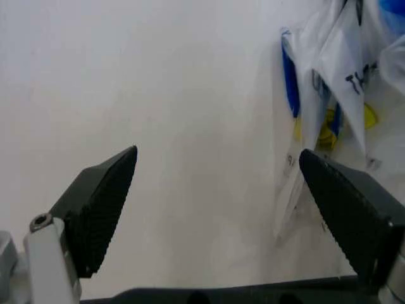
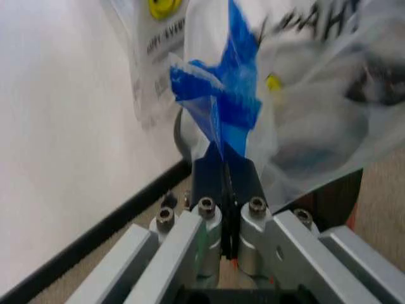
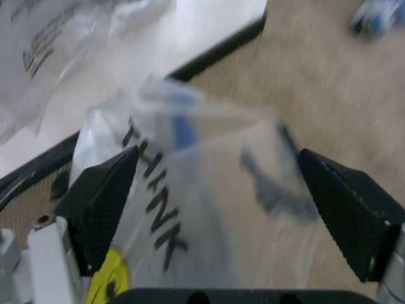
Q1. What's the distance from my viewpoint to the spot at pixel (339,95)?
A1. 0.591m

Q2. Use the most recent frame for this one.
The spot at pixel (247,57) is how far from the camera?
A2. 0.633m

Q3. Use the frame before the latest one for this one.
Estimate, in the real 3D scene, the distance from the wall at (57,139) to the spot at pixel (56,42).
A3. 0.155m

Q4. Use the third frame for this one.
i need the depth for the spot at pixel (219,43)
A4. 0.580m

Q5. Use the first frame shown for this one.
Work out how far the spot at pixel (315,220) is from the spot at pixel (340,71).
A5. 0.276m

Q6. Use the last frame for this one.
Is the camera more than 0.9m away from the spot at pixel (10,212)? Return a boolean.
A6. false

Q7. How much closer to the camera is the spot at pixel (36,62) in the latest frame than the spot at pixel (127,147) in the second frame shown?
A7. 0.257m

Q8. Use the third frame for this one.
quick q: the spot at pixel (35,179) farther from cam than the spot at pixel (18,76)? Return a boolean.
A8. true

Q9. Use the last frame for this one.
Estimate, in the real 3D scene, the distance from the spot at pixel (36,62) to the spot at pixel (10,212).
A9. 0.292m

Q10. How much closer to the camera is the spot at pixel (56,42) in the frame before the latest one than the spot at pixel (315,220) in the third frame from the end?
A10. 0.086m

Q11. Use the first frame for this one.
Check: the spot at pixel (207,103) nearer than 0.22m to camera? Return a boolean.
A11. false

